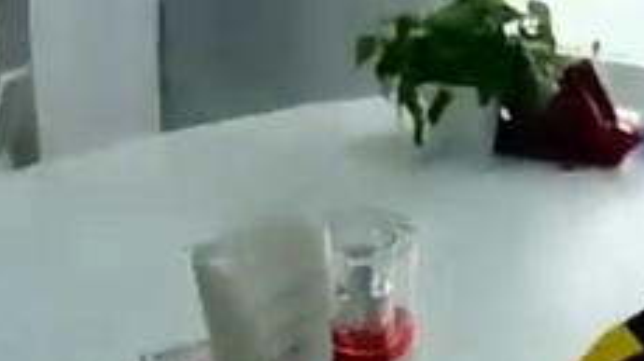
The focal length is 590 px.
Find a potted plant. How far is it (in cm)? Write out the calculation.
Position in the image: (485, 48)
Opposite edges: (407, 15), (530, 113)
Span in pixels = sqrt((530 - 407)^2 + (113 - 15)^2) = 157 px
Actual span: about 27.5 cm
Depth = focal length * actual span / span in pixels = 590 * 27.5 / 157 = 103.3 cm
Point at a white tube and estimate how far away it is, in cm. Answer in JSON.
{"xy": [261, 278], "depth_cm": 17.5}
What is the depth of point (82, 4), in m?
2.333
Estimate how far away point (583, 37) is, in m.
2.276
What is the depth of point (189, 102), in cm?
355.0
